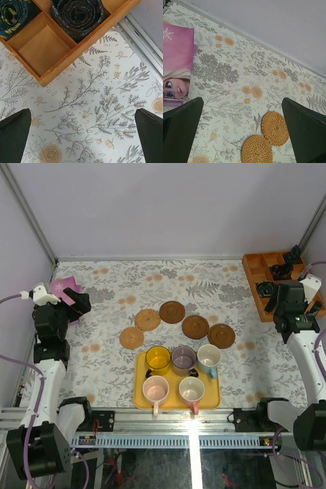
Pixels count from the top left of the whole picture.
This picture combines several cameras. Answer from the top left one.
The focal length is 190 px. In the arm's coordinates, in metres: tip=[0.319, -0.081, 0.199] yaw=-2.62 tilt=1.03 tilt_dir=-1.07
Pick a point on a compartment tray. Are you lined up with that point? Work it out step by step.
Compartment tray: at (44, 46)
Going straight down, the gripper lands at: (81, 117)
Gap right in the picture ~ -0.070 m
Gap up in the picture ~ 0.134 m
Picture right, in the arm's axes = (cos(yaw), sin(yaw)) = (cos(-2.62), sin(-2.62)) = (-0.867, -0.498)
Picture up, in the arm's axes = (-sin(yaw), cos(yaw)) = (0.498, -0.867)
Move = gap right * picture right + gap up * picture up = -0.070 * (-0.867, -0.498) + 0.134 * (0.498, -0.867) = (0.127, -0.081) m
New position = tip + move = (0.319, -0.081) + (0.127, -0.081) = (0.446, -0.162) m
Distance to move = sqrt(0.127**2 + (-0.081)**2) = 0.151 m
Lined up (within 0.02 m)? 0.151 >= 0.02, so no
